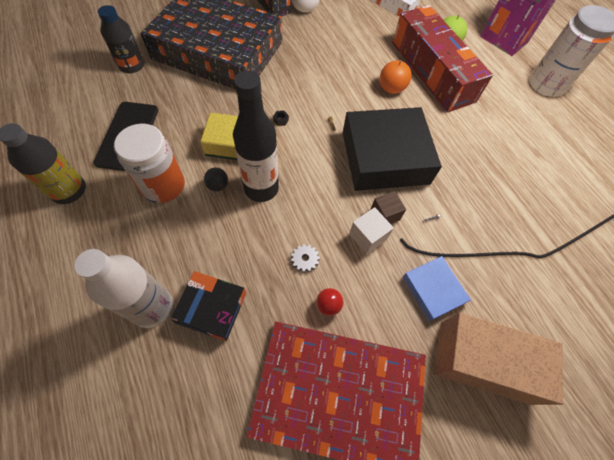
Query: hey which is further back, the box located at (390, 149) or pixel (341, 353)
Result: The box located at (390, 149).
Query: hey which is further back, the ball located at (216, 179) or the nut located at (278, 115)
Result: The nut.
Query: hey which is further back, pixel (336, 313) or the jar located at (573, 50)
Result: The jar located at (573, 50).
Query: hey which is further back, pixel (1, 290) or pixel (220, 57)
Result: Pixel (220, 57).
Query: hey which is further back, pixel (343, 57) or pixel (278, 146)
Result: Pixel (343, 57).
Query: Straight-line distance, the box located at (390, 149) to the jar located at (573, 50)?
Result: Around 396 millimetres.
